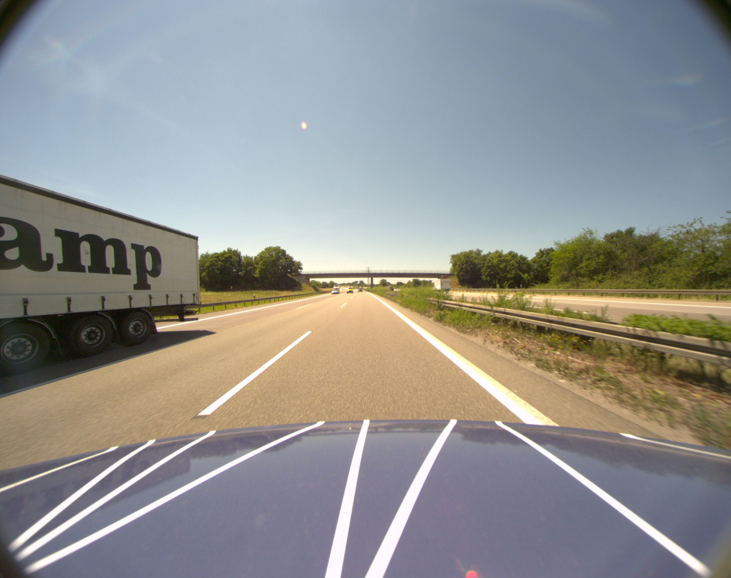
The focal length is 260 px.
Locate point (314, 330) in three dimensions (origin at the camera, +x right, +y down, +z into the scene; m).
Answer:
(-2.14, 1.56, 10.37)

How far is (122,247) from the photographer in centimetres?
758

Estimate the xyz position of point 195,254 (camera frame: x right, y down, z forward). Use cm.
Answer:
(-724, -155, 1081)

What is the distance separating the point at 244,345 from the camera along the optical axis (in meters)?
8.16

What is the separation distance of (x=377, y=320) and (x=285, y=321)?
5.14 metres

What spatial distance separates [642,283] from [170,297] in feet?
145

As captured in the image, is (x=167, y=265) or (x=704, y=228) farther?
(x=704, y=228)

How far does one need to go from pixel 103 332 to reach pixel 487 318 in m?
11.5

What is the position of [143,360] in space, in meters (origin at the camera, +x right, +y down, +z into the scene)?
(-5.76, 1.78, 6.62)

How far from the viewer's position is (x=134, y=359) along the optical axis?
6835mm

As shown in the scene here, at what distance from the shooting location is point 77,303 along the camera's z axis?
637 centimetres

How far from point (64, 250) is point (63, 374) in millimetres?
2908

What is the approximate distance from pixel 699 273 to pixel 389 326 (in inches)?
1331

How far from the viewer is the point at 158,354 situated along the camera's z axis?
7.18 meters

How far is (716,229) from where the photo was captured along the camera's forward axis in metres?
23.9

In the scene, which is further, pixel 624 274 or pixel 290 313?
pixel 624 274

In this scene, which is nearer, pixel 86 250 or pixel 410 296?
pixel 86 250

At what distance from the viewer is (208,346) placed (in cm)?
812

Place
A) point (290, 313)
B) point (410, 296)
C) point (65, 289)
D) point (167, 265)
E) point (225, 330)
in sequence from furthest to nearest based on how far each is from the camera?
point (410, 296), point (290, 313), point (225, 330), point (167, 265), point (65, 289)

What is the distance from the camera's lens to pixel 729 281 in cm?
2304

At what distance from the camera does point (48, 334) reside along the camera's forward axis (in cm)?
578

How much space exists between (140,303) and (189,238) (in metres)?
3.51

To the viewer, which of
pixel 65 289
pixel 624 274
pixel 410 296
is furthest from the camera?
pixel 624 274
